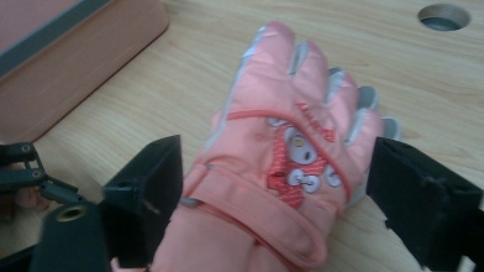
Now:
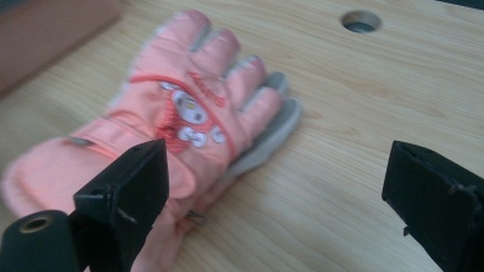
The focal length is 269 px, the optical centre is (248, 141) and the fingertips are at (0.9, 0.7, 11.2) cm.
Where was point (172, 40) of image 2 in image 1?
[269, 63]
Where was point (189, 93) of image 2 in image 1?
[298, 128]
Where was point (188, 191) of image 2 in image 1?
[319, 258]
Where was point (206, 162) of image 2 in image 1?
[325, 212]
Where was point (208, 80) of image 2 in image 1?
[314, 110]
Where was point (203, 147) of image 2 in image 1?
[316, 192]
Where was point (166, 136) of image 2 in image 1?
[277, 184]
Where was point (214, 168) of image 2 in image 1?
[332, 218]
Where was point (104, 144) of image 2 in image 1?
[218, 203]
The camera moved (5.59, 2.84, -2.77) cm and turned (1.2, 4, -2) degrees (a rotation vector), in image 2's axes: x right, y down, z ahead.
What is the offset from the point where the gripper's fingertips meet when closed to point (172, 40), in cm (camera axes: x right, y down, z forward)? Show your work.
Same point in image 1: (269, 63)
Lens distortion: small
Corrected for the turn = (269, 63) rotated by (-1.2, -4, 2) degrees = (253, 70)
Disparity in x = 253 − 172 = 81 px
Pixels from centre = 253 − 248 = 5 px
Depth = (focal length × move right − pixels from centre × move ahead) / disparity = (269 × 5.59 − 5 × (-2.77)) / 81 = (1503.71 − (-13.85)) / 81 = 1517.56 / 81 = 18.7 cm
Right of the camera = (x − centre x) × depth / focal length = (172 − 248) × 18.7 / 269 = -5.3 cm
Down from the camera = (y − centre y) × depth / focal length = (40 − 141) × 18.7 / 269 = -7.0 cm
Offset = (right, down, depth) − fingertips = (-5.3, -7.0, 18.7) − (0.9, 0.7, 11.2) = (-6.2, -7.7, 7.5) cm
Is that point where the fingertips would close? no
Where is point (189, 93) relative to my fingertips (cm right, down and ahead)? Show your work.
Same point in image 1: (298, 128)
Lens distortion: small
Corrected for the turn = (298, 128) rotated by (-1.2, -4, 2) degrees = (279, 135)
Disparity in x = 279 − 189 = 90 px
Pixels from centre = 279 − 248 = 31 px
Depth = (focal length × move right − pixels from centre × move ahead) / disparity = (269 × 5.59 − 31 × (-2.77)) / 90 = (1503.71 − (-85.87)) / 90 = 1589.58 / 90 = 17.7 cm
Right of the camera = (x − centre x) × depth / focal length = (189 − 248) × 17.7 / 269 = -3.9 cm
Down from the camera = (y − centre y) × depth / focal length = (93 − 141) × 17.7 / 269 = -3.2 cm
Offset = (right, down, depth) − fingertips = (-3.9, -3.2, 17.7) − (0.9, 0.7, 11.2) = (-4.8, -3.9, 6.5) cm
Is that point where the fingertips would close? no
